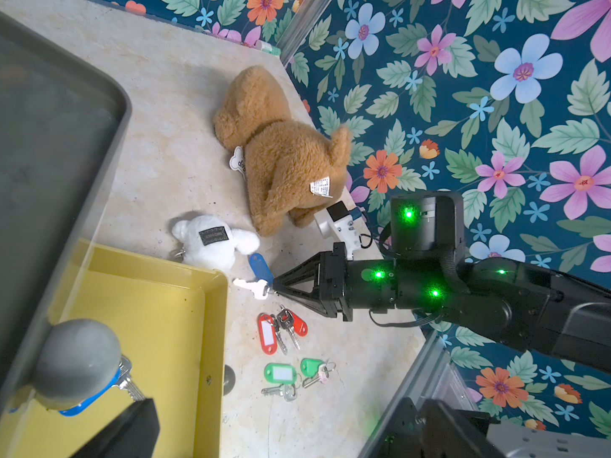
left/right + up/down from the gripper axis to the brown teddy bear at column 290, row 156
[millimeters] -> 3 millimeters to the left, then 28 millimeters up
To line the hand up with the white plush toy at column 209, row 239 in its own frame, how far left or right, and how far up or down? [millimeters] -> 97 millimeters to the left, then 46 millimeters down
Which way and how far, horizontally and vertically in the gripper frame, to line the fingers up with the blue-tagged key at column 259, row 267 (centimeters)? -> 4.7 centimeters to the left, then 11.0 centimeters down
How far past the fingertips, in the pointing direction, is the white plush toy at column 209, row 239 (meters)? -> 0.239 meters
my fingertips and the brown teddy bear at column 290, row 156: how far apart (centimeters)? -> 32.3 centimeters
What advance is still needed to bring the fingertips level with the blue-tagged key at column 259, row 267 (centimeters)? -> 29.1 centimeters
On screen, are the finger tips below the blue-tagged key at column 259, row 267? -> yes
